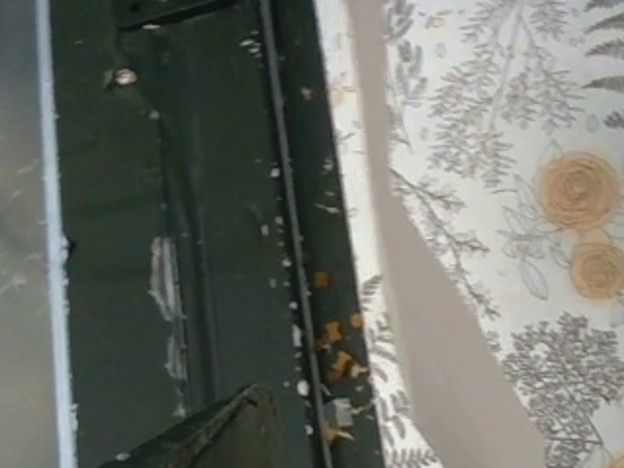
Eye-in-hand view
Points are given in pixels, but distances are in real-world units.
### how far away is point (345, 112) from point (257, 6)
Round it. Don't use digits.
eight centimetres

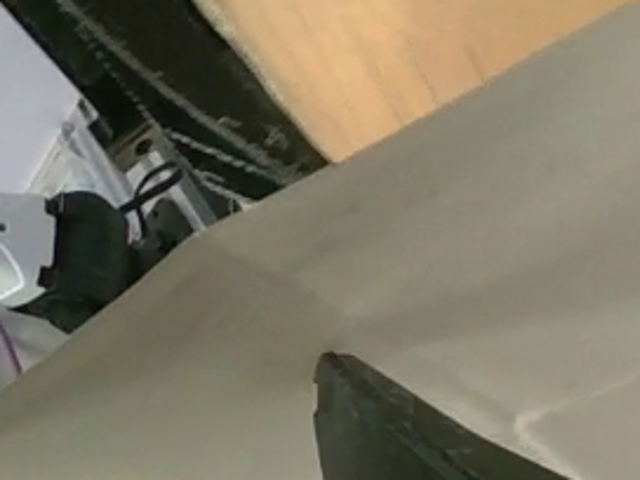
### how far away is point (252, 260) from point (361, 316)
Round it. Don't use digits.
two centimetres

